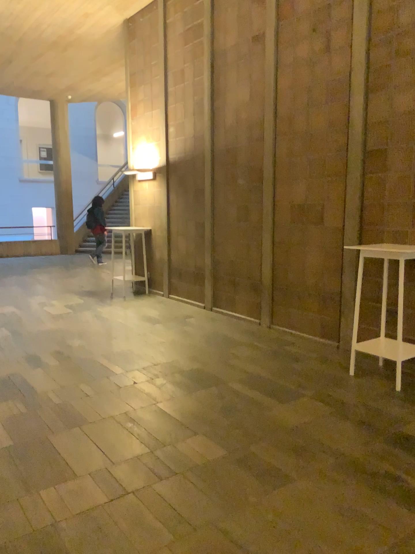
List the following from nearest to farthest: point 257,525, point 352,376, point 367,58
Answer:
point 257,525 < point 352,376 < point 367,58

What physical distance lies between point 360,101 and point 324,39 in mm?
870

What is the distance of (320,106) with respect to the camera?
193 inches

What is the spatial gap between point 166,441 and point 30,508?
0.93 metres

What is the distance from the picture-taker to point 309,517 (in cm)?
227

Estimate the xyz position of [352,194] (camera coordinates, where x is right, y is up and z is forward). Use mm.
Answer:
(1468, 766, 4617)

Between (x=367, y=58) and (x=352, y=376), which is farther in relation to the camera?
(x=367, y=58)

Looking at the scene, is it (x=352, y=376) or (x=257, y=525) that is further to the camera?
(x=352, y=376)

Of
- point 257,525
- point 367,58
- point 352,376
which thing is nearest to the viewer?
point 257,525

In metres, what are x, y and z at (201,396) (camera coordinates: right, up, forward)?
(-0.05, -1.01, 3.71)

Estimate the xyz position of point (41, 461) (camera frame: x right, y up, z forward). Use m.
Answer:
(-0.99, -1.14, 2.75)

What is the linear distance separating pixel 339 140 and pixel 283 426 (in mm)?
2974

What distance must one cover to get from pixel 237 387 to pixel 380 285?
1.69 metres

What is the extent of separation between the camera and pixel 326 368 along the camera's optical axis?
4344mm

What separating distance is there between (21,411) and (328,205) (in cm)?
352

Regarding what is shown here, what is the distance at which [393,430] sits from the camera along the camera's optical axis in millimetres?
3113

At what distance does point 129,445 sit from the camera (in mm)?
2932

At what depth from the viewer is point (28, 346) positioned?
4.92 meters

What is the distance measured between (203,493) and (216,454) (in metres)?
0.40

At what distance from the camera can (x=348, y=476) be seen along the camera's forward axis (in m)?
2.60

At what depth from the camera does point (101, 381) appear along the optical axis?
158 inches

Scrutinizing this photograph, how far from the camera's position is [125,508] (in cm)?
232
